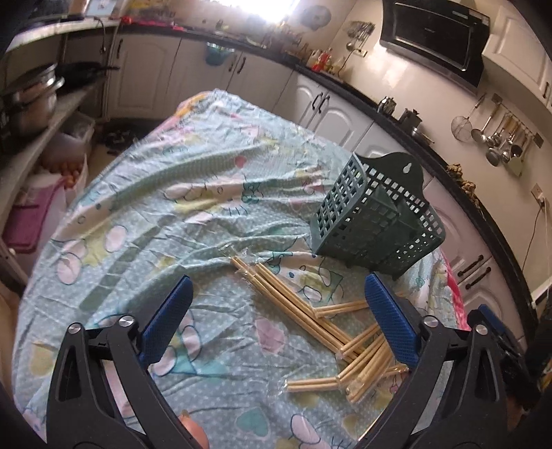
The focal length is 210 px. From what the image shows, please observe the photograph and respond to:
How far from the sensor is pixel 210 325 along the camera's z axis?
0.157 m

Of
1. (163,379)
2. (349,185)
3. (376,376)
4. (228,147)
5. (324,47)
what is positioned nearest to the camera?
(163,379)

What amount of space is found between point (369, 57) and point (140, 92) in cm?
177.1

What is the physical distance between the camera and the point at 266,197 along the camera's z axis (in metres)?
0.305

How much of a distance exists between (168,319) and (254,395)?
0.114 meters

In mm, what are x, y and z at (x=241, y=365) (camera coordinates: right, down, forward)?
(-28, 119, 144)

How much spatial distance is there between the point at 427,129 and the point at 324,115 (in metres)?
0.711

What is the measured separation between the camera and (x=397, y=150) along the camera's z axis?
30.12 inches

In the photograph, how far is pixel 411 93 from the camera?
3.517ft

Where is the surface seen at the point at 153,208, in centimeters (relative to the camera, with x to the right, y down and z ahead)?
(-13.6, -1.3, 20.9)

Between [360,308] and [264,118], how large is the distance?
50.3 centimetres

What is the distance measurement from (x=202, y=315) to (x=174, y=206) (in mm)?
127

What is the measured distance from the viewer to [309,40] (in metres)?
1.445

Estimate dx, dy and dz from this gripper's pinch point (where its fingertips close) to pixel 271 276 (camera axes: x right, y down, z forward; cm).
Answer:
(-0.4, 2.3, 8.2)

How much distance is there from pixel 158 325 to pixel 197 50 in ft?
4.648

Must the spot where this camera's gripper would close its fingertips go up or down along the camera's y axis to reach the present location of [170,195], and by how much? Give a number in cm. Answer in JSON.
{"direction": "up", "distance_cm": 6.4}

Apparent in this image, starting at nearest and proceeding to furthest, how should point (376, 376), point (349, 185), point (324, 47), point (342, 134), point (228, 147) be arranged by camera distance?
1. point (376, 376)
2. point (349, 185)
3. point (228, 147)
4. point (342, 134)
5. point (324, 47)

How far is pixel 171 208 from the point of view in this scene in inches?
8.67

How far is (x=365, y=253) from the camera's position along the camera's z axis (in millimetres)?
270

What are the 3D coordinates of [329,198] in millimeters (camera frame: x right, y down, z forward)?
(74, -30, 285)

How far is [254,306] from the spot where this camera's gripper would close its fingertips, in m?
0.075

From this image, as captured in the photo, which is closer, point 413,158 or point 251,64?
point 413,158

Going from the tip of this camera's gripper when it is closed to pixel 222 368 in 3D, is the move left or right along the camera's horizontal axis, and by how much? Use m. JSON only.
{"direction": "left", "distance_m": 0.043}

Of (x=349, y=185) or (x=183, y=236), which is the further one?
(x=349, y=185)

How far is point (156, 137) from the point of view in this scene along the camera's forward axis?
28.7cm

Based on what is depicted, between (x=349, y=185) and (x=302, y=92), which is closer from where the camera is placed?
(x=349, y=185)

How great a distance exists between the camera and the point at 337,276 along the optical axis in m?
0.255
